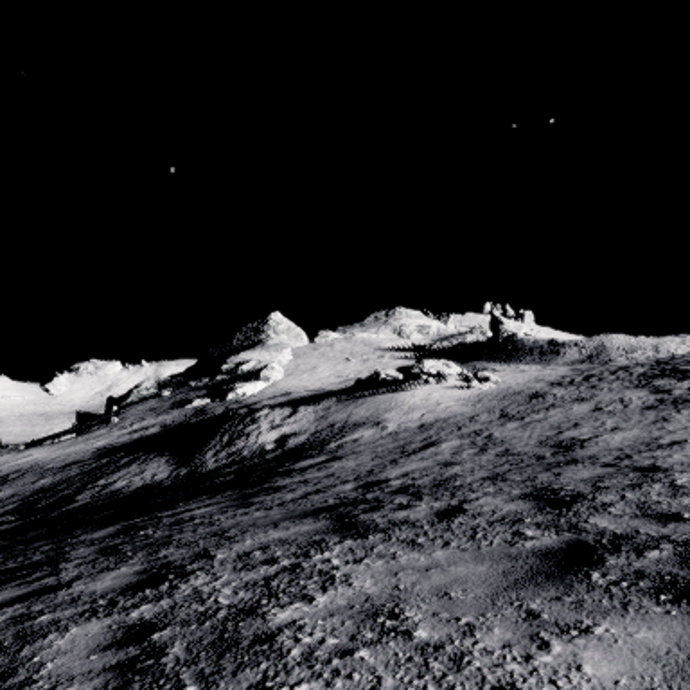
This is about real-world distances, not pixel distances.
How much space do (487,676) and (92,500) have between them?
64.7ft

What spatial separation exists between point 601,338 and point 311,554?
57063 mm

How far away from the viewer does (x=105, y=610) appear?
145 inches

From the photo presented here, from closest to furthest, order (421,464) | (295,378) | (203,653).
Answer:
(203,653) → (421,464) → (295,378)

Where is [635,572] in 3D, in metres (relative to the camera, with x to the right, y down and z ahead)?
(1.63, 1.33, 3.53)

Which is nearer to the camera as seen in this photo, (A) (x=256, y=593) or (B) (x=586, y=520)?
(A) (x=256, y=593)

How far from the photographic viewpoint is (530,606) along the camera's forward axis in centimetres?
308

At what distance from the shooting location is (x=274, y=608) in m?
3.41

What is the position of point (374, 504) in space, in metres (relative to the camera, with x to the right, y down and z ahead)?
(0.34, 2.14, 7.66)

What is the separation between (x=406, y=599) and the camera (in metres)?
3.38

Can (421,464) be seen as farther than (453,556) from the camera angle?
Yes

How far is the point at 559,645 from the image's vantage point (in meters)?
2.56

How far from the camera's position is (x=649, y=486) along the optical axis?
6.47 metres

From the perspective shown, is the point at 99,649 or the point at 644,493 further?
the point at 644,493

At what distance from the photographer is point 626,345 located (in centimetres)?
5385

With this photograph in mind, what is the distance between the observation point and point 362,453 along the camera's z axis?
1679 centimetres

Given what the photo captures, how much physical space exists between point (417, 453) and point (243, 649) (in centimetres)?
1193

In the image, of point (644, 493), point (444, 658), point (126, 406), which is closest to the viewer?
point (444, 658)

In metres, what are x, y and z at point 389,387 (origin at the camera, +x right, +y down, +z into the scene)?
(2.04, 2.32, 30.02)

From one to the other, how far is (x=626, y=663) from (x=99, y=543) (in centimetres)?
682

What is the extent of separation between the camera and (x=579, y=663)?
93.5 inches

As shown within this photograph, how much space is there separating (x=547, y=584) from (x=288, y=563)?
6.68ft

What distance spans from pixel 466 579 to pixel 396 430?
1757cm
